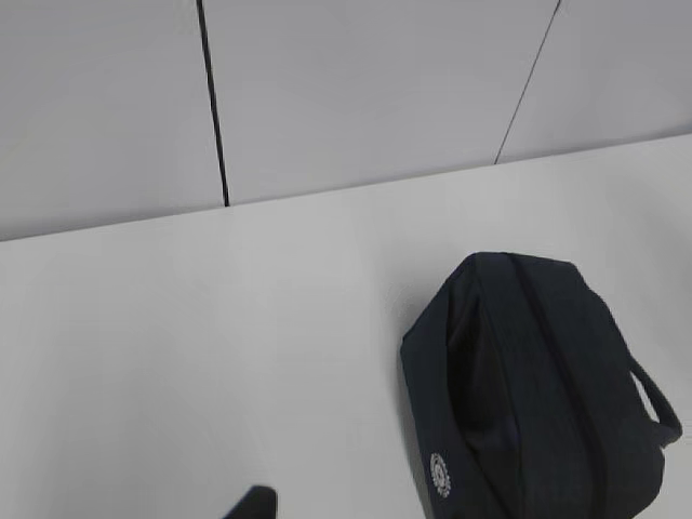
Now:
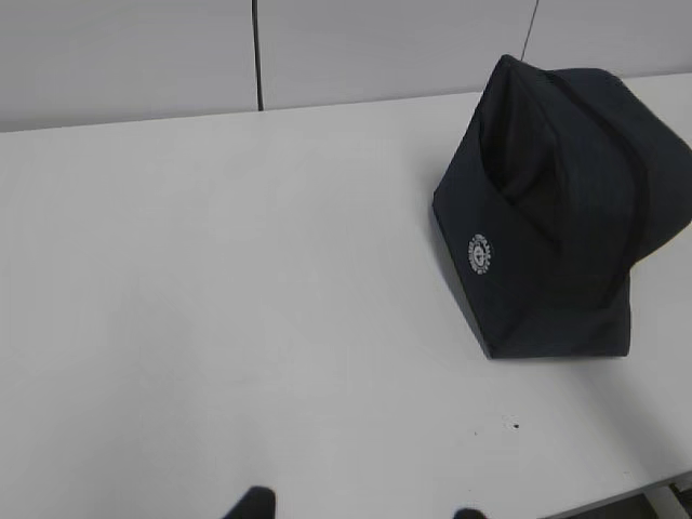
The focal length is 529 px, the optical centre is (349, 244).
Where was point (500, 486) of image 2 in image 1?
out of view
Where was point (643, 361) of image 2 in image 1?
out of view
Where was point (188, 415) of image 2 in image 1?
out of view
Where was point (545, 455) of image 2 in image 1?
out of view
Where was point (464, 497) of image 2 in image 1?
out of view
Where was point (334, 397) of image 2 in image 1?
out of view
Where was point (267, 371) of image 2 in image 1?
out of view
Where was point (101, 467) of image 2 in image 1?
out of view
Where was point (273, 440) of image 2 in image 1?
out of view
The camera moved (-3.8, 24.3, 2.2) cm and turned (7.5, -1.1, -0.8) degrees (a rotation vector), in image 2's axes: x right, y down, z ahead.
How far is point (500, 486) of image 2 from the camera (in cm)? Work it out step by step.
In image 1: out of view, so can't triangulate
Depth by eye ≈ 37.5 cm
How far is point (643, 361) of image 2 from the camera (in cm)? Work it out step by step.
In image 1: out of view, so can't triangulate
Depth by eye ≈ 44.4 cm
